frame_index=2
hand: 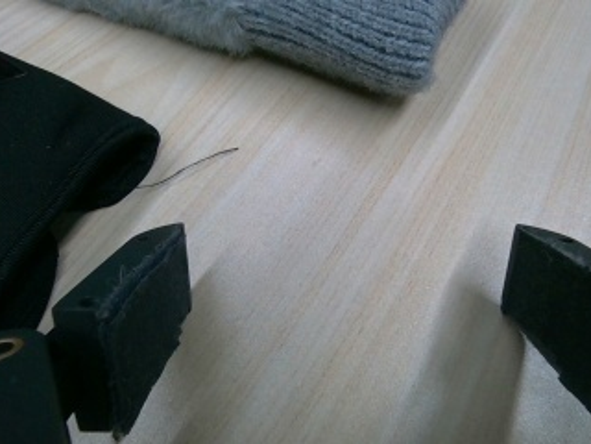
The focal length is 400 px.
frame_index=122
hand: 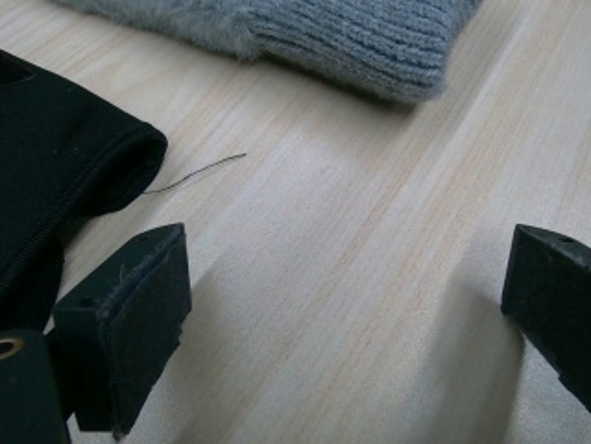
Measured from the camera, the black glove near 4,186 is 105mm away.
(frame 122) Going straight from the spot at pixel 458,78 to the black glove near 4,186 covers 145mm.
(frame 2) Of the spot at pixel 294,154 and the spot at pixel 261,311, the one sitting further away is the spot at pixel 294,154.
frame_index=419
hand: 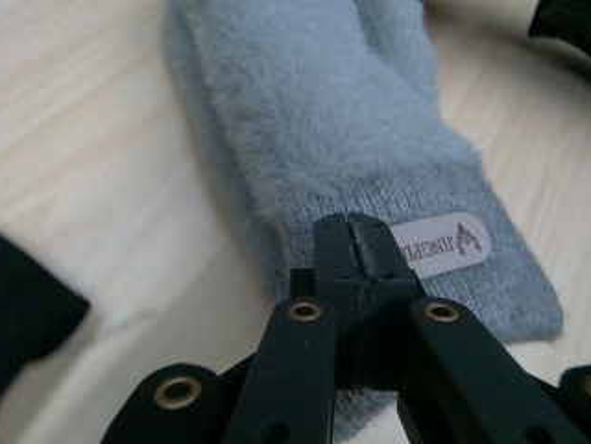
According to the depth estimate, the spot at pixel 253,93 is 168mm from the camera.
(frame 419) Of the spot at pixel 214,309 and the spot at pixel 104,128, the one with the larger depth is the spot at pixel 104,128.
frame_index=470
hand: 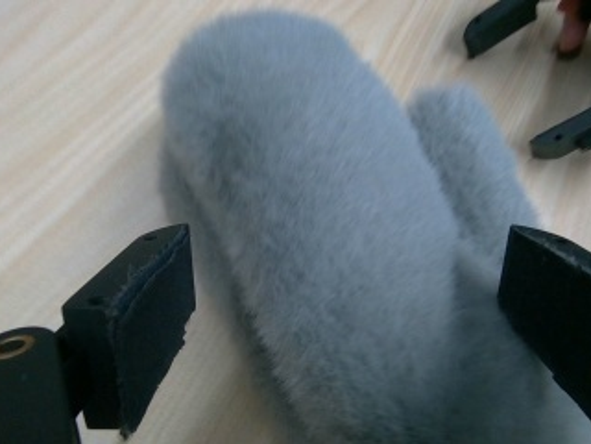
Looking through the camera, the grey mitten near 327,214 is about 100mm away.
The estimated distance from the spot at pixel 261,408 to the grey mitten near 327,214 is 84mm.
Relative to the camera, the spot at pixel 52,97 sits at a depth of 186mm.
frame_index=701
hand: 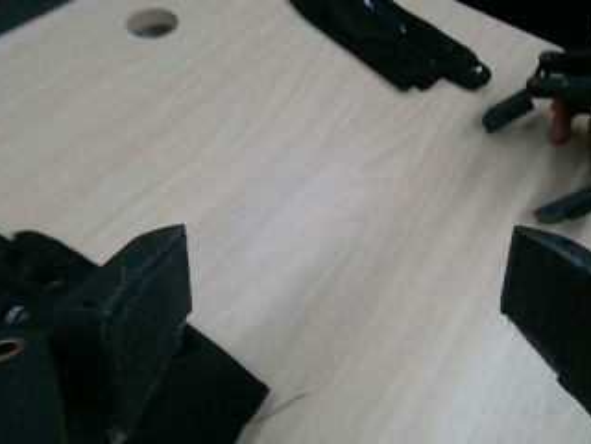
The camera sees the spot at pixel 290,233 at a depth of 286mm.
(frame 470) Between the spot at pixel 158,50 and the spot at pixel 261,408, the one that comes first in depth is the spot at pixel 261,408.
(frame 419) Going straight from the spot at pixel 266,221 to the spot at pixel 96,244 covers 72mm.
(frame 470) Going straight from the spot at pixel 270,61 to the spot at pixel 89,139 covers 105mm.
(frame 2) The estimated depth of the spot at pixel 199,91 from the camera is 142mm.
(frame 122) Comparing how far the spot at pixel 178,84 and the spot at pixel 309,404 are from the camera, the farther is the spot at pixel 178,84.
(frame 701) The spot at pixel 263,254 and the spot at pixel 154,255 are 200mm apart.
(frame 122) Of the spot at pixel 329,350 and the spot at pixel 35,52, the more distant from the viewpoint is the spot at pixel 35,52.
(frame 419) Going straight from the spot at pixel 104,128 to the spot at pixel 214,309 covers 101mm.
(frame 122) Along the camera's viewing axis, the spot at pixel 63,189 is 105mm out.
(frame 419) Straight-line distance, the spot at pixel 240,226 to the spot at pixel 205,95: 67mm.
